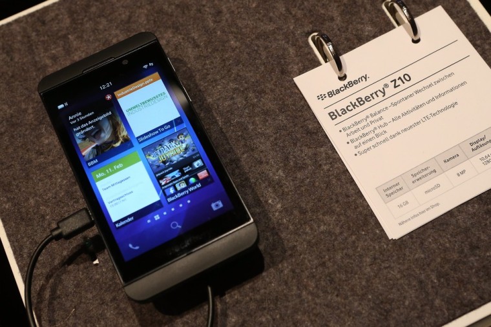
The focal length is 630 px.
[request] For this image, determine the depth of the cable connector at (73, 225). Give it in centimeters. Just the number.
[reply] 30.2
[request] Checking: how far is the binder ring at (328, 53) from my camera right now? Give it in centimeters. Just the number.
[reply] 32.3
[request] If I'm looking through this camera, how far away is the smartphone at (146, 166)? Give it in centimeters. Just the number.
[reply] 29.9
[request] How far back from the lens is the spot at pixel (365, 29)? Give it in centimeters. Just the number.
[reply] 33.5
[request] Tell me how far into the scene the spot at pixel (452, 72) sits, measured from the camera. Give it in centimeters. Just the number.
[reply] 31.8
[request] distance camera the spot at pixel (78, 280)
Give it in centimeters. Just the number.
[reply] 31.3
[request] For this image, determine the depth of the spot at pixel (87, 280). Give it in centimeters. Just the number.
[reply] 31.2
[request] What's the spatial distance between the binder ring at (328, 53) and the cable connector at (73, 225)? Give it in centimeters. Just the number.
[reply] 15.4
